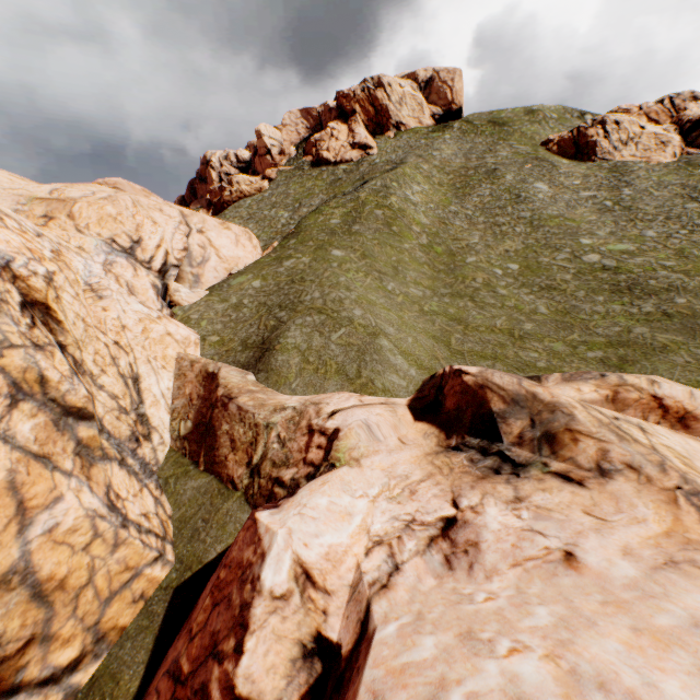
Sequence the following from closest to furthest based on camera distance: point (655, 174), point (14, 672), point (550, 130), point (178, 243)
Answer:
point (14, 672)
point (178, 243)
point (655, 174)
point (550, 130)

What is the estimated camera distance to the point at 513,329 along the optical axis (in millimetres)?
21969

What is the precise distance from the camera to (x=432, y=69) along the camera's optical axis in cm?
7006

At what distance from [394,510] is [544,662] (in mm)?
5526

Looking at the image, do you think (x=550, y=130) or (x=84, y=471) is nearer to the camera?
(x=84, y=471)

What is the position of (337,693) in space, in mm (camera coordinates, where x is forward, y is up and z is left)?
(6027, -5924, 217)

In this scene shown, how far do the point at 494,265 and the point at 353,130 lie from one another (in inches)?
2052

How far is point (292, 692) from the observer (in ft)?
21.7

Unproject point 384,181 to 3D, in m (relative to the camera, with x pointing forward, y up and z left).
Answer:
(40.69, 19.64, -4.01)

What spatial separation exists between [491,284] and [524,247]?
7.49m

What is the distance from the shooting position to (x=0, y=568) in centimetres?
808

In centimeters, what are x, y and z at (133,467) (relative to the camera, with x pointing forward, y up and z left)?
(1309, -440, 808)

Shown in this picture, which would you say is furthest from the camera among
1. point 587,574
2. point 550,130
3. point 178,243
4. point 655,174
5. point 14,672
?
point 550,130

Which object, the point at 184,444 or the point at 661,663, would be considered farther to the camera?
the point at 184,444

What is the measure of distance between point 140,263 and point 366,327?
50.5 feet

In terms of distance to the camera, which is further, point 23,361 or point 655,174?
point 655,174

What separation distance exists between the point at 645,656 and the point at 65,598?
41.5ft

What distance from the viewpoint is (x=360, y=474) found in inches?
452

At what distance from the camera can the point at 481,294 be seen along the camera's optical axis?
26.0 metres

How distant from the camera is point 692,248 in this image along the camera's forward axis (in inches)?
1001

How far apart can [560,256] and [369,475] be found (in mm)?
26777

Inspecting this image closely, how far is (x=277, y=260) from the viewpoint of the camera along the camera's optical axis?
29328 mm

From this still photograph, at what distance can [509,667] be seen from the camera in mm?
4707
